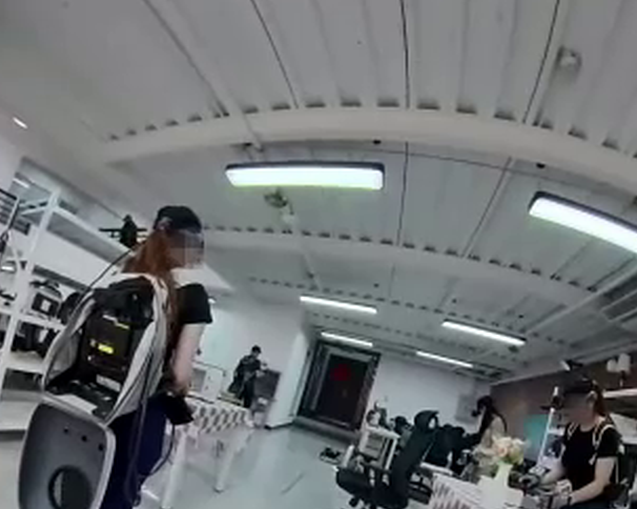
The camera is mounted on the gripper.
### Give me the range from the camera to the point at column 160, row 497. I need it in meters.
1.480 m

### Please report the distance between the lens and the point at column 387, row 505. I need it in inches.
77.8 in

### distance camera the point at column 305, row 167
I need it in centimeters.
237.6 cm

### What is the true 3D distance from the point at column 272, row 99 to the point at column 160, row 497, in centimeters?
288.9 cm

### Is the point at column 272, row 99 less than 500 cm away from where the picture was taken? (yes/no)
yes

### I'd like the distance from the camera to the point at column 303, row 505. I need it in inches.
89.1 in

